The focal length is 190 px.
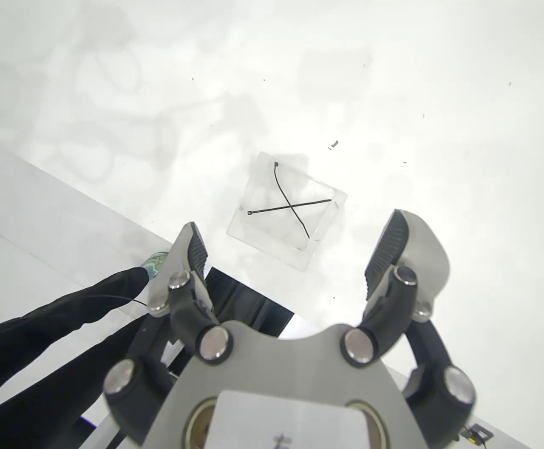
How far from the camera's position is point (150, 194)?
0.807 ft

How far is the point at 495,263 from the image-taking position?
0.216m

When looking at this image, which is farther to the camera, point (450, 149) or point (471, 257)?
point (471, 257)

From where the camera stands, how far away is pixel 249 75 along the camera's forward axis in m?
0.204

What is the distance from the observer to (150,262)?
1.012 metres

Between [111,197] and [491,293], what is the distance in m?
0.489

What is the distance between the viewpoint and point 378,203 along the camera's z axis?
0.217m

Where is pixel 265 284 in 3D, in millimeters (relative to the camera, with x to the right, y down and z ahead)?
(-30, 101, 255)

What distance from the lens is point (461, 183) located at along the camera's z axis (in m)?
0.203

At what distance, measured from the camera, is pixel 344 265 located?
23.7cm

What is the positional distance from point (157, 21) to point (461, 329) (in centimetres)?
50.0

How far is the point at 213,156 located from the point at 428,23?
9.92 inches

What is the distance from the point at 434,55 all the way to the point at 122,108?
34.3 cm

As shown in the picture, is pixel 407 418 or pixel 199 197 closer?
pixel 407 418

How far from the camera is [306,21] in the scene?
0.616 feet

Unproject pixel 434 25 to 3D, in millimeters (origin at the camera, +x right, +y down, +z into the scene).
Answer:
(137, -173, 177)

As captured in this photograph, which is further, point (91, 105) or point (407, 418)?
point (91, 105)

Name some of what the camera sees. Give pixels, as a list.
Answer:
- straight tie [267, 209]
- shallow clear square tray [276, 253]
- curved tie [280, 187]
